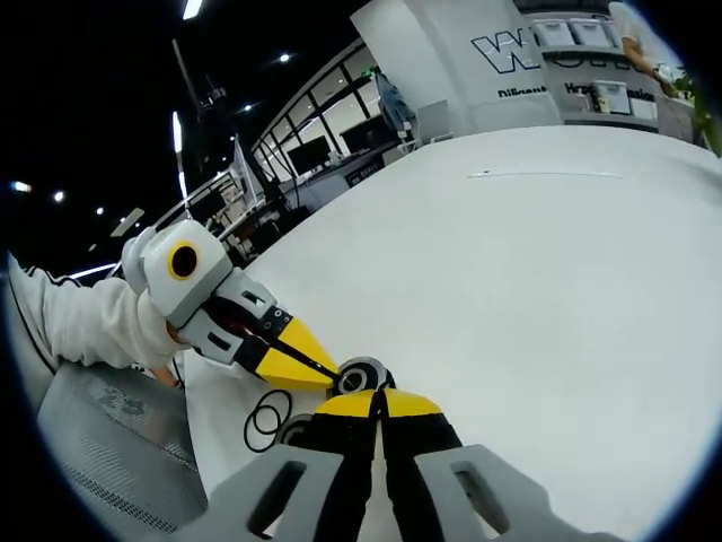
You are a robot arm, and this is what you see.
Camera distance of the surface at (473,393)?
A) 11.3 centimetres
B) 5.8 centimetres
A
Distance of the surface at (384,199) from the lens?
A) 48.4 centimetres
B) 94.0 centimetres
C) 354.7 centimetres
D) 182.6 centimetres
A
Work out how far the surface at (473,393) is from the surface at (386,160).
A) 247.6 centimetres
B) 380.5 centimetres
A
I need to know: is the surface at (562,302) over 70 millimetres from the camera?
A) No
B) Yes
B
